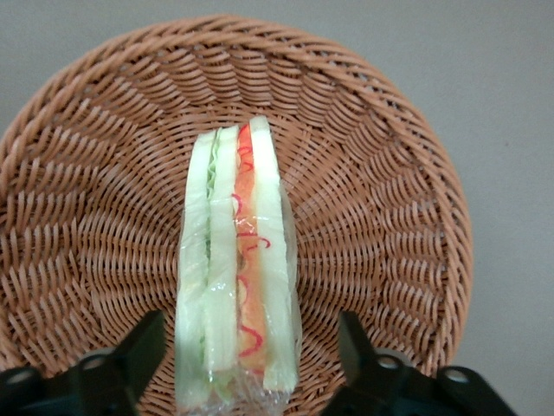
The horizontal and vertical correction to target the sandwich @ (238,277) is 0 inches left and 1 inch up.
